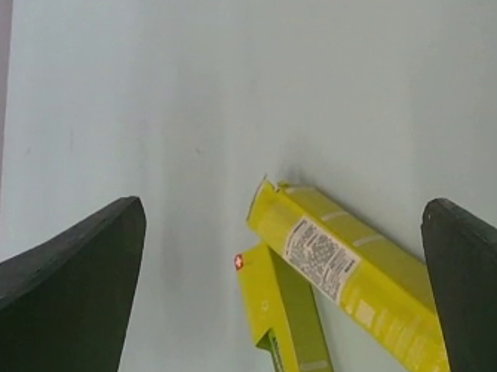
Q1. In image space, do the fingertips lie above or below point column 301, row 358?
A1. Above

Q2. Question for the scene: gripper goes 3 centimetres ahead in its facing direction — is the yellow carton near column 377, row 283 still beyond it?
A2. Yes

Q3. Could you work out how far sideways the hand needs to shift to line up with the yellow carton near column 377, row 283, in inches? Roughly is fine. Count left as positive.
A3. -2

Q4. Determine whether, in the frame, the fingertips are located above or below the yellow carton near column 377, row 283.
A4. Above

